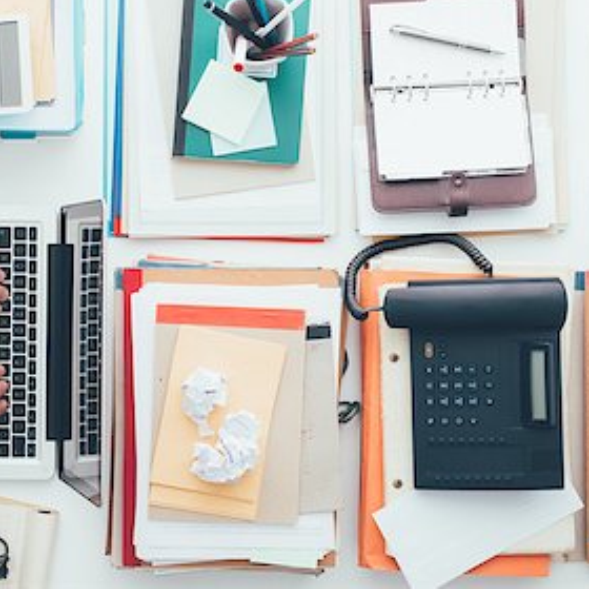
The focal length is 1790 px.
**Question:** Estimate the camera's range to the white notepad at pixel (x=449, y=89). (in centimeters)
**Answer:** roughly 209.8 centimeters

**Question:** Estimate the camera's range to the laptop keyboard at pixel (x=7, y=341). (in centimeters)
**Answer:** roughly 208.5 centimeters

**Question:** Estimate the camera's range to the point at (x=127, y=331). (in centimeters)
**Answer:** roughly 209.6 centimeters

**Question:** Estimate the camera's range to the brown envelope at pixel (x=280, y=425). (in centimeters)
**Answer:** roughly 205.9 centimeters

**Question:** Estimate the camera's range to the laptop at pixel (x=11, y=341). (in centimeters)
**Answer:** roughly 208.4 centimeters

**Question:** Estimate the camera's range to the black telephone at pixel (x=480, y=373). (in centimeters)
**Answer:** roughly 206.2 centimeters

